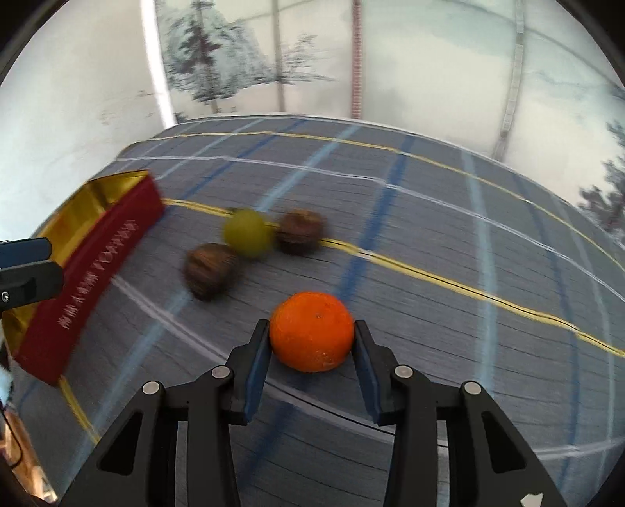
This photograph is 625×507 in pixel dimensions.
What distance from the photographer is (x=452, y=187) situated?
0.789ft

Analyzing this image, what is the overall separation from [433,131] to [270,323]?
779 mm

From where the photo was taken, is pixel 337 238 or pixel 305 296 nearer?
pixel 305 296

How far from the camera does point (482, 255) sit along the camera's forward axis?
16.8 centimetres

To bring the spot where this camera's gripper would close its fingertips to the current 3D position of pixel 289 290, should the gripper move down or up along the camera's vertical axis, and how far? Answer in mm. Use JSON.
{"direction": "up", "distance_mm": 20}

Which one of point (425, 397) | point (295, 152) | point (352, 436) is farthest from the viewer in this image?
point (295, 152)

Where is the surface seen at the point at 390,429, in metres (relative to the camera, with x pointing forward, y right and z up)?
(0.095, 0.040, -0.082)

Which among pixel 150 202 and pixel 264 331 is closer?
pixel 264 331

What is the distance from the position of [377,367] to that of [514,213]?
0.917ft

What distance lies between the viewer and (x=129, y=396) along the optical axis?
0.333 ft

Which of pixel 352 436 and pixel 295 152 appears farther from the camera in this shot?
pixel 295 152

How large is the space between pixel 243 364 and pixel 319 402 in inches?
2.00

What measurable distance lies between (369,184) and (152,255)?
0.735ft

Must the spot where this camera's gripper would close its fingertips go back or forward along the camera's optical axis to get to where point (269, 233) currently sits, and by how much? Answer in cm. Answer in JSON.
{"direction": "forward", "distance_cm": 3.5}

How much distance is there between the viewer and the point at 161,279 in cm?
16.4

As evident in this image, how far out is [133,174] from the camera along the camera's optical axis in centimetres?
20.4

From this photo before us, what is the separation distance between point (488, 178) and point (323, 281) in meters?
0.31

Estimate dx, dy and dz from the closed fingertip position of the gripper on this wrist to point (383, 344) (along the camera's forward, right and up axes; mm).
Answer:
(-2, 40, -9)

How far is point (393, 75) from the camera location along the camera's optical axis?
0.53 meters

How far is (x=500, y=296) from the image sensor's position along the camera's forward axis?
0.14m

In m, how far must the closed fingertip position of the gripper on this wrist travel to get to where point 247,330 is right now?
0.04

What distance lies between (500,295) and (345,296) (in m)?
0.12

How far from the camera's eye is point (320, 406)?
4.16 inches

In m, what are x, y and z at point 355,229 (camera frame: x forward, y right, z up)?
(0.190, 0.036, 0.029)

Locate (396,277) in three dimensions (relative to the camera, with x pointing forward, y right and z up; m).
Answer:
(0.158, 0.059, -0.008)

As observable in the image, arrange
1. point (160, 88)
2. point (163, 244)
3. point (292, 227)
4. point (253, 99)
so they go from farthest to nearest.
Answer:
1. point (160, 88)
2. point (253, 99)
3. point (163, 244)
4. point (292, 227)

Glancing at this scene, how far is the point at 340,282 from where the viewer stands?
0.16m
